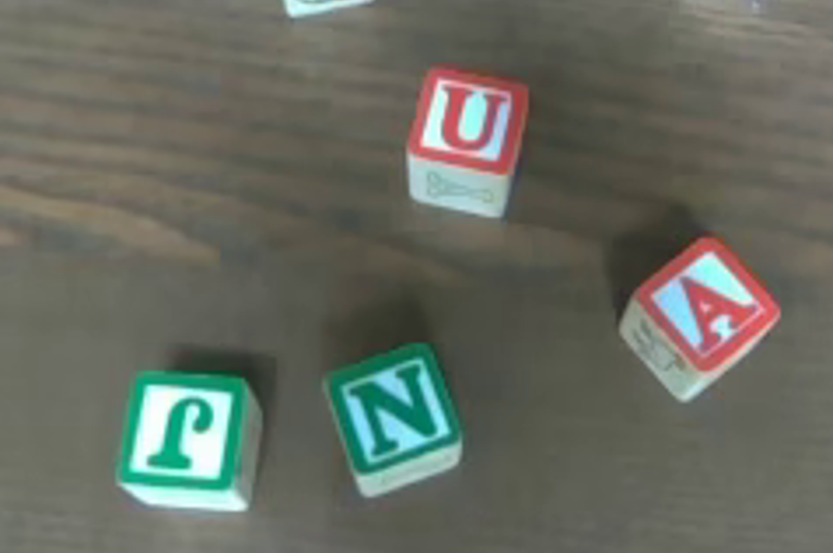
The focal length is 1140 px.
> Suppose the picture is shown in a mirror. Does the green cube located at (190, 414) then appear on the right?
yes
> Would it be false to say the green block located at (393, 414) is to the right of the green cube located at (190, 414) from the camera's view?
no
